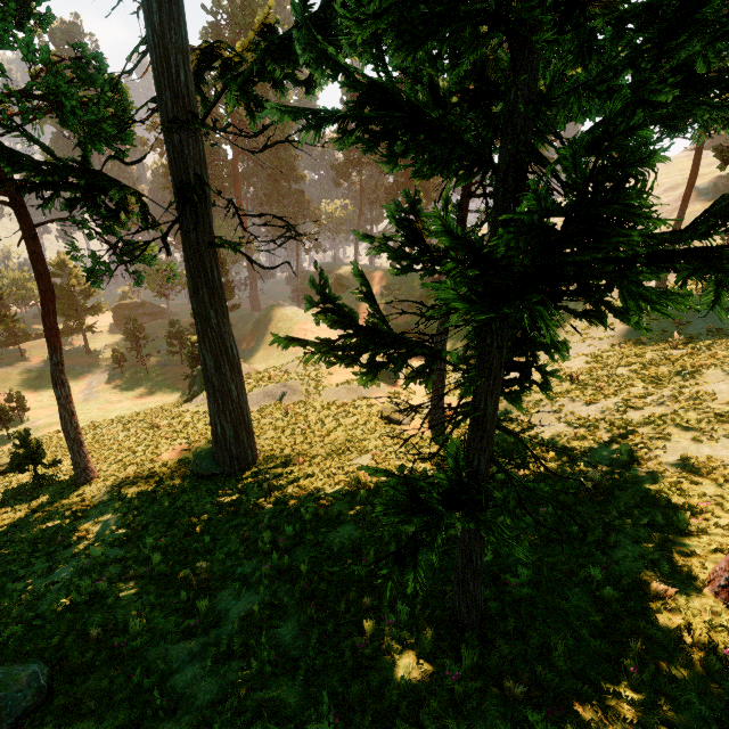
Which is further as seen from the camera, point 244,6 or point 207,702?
point 244,6

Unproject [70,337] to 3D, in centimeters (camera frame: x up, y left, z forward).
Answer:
(432, 4756, 5888)

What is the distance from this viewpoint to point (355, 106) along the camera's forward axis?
4020 mm

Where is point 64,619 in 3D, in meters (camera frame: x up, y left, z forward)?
(-5.53, 6.52, 7.92)

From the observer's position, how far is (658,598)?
5.64 metres

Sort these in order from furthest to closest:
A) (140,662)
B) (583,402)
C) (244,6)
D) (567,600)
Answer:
1. (244,6)
2. (583,402)
3. (140,662)
4. (567,600)

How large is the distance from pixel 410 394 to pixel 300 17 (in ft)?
67.8

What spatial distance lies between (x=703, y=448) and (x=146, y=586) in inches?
593

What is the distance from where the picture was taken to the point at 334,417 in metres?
20.7

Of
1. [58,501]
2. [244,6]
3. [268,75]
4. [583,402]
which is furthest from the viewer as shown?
[244,6]

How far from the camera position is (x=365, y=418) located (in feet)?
64.4

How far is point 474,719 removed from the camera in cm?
470

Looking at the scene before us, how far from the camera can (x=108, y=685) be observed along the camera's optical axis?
617 centimetres

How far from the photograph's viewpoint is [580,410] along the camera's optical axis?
14266 millimetres

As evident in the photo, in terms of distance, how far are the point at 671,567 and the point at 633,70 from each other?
7.27 meters

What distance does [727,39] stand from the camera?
7.93 feet

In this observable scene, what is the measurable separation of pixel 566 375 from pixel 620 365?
227 cm

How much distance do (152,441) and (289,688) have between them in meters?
21.2

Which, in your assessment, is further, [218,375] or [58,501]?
[58,501]

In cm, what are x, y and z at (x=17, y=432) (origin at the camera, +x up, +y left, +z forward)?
(-351, 1796, 1888)

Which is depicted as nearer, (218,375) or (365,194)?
(218,375)

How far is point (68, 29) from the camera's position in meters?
75.8

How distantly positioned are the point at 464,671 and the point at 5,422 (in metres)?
39.9
